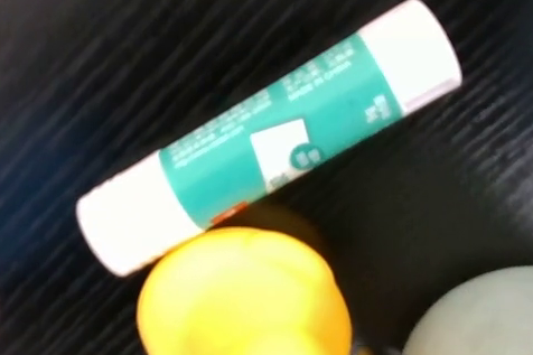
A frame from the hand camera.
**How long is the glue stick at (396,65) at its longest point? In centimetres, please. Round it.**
9 centimetres.

